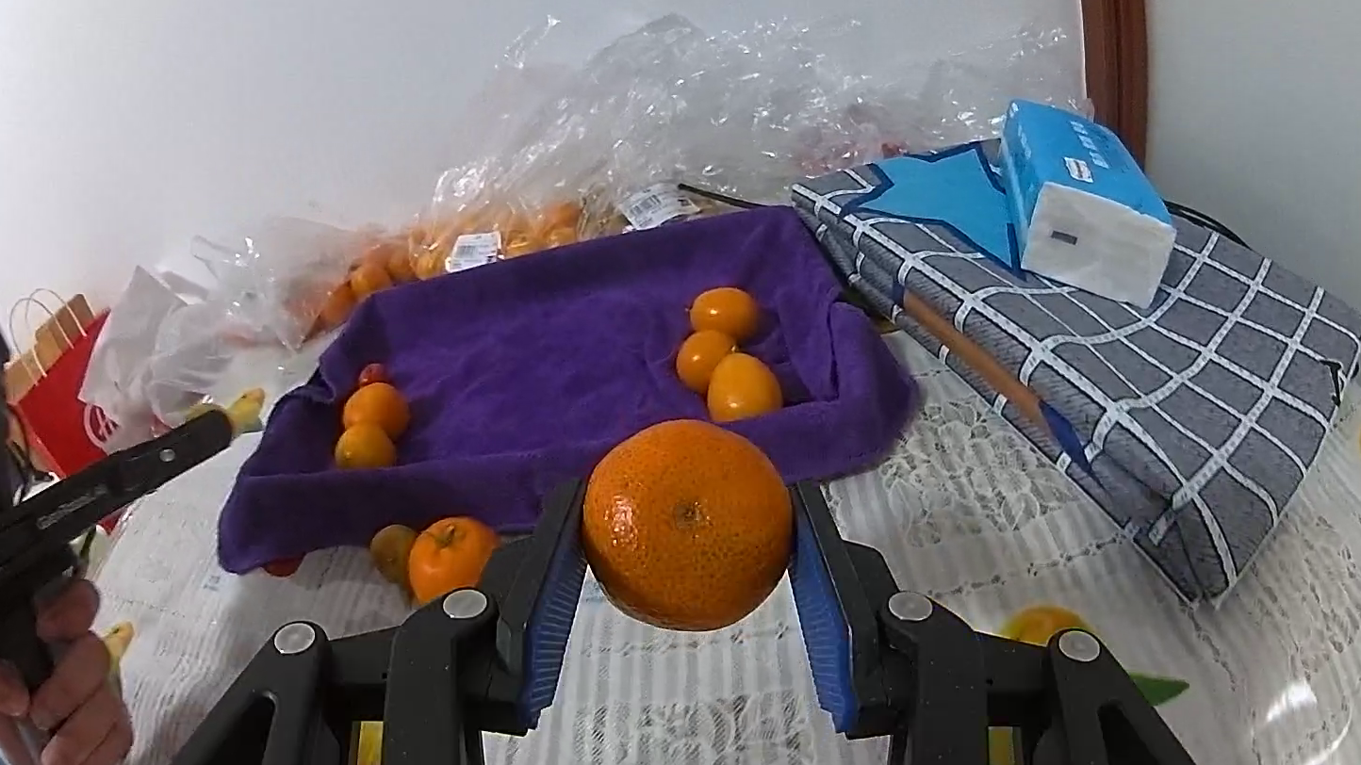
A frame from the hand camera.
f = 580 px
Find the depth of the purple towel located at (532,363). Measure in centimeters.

Around 34.4 cm

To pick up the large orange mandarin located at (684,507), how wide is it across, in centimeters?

Around 3.8 cm

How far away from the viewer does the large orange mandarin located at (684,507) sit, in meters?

Around 0.099 m

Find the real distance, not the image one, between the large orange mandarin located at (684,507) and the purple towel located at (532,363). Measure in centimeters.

Around 26.3 cm

